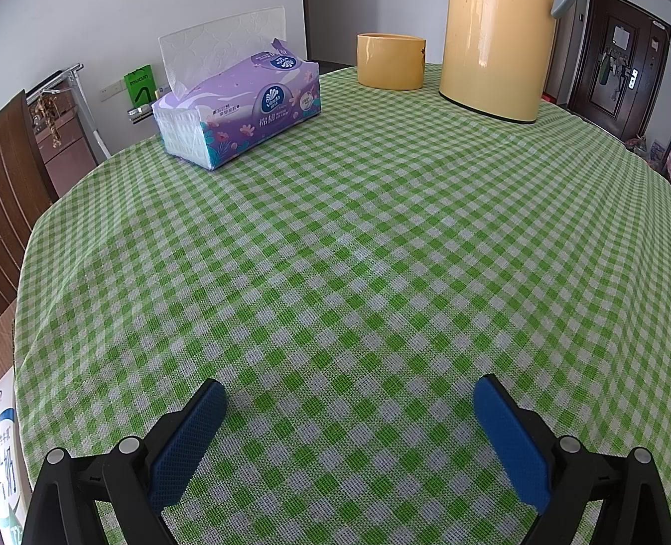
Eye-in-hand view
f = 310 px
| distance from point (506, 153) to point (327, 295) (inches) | 8.4 |
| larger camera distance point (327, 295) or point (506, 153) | point (506, 153) |
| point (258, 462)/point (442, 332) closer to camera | point (258, 462) |
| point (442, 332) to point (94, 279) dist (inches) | 7.9 |
